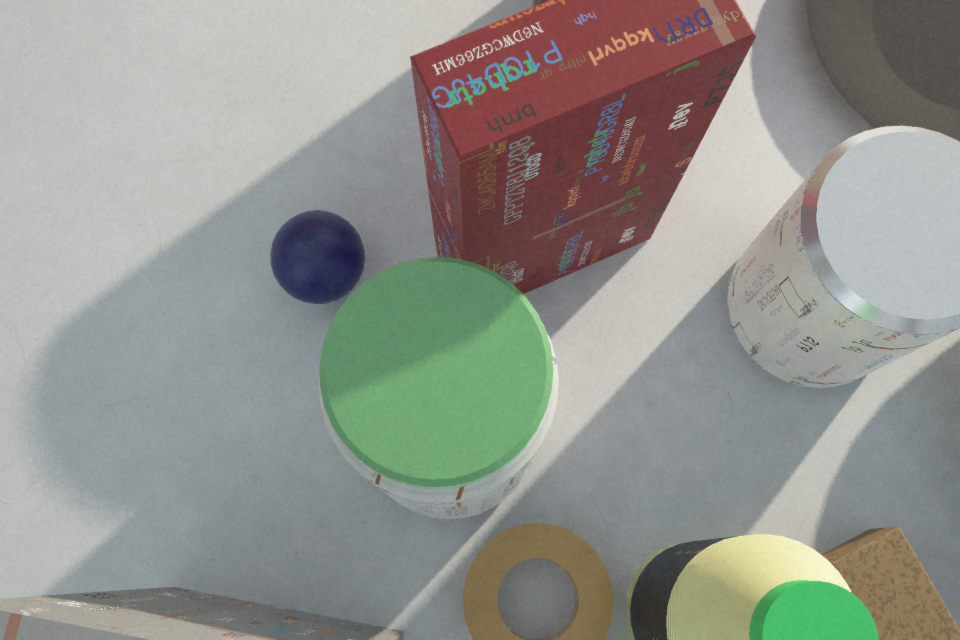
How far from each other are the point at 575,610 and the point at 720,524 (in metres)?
0.072

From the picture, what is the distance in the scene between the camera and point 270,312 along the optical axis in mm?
437

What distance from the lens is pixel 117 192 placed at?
45.1cm

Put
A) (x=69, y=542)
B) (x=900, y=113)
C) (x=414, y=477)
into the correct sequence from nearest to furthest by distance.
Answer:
(x=414, y=477) → (x=69, y=542) → (x=900, y=113)

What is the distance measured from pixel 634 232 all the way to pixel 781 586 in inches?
7.44

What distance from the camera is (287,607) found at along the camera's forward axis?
1.337ft

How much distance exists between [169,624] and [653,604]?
0.162 m

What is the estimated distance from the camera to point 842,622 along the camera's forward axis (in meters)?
0.257

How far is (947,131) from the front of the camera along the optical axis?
44.6cm

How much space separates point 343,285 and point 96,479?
5.25 inches

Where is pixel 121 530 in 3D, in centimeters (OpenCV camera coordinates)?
(-14.9, 8.8, 41.5)

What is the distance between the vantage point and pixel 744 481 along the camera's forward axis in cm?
42.0

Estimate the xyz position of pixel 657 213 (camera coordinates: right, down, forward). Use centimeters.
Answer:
(7.3, -4.4, 40.8)

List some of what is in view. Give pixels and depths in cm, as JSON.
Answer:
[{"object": "can", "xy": [855, 261], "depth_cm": 32.8}, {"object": "box", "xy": [569, 127], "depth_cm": 27.8}]

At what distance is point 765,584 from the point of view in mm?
280

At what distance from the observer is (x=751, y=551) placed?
11.76 inches

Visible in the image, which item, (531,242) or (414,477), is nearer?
(414,477)

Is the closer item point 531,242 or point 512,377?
point 512,377
